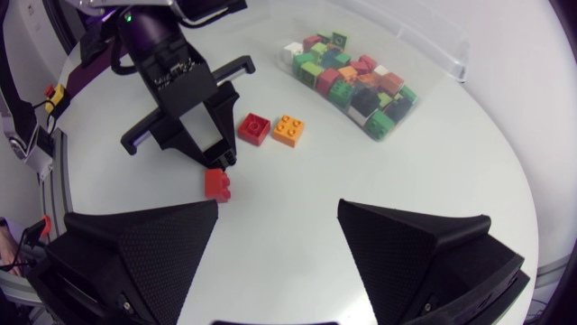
> Work out which of pixel 260,273 and pixel 138,119 is closer to the camera.
Pixel 260,273.
> Is pixel 330,29 in front of pixel 271,90, as seen from the camera?
Yes.
> how far is it pixel 330,29 to pixel 382,42
About 6.8 cm.
> How far does pixel 308,68 lie from the point of view of this shot?
About 29.1 cm.
> How far back from the lens is pixel 382,42?
About 16.5 cm.
> What's the spatial distance between pixel 193,171 and pixel 271,90?
About 17.5 cm.
> Can you estimate how far pixel 138,119 is from pixel 308,68?
About 29.9 cm.
> Need depth of pixel 193,171 from the camera.
About 25.1 cm.
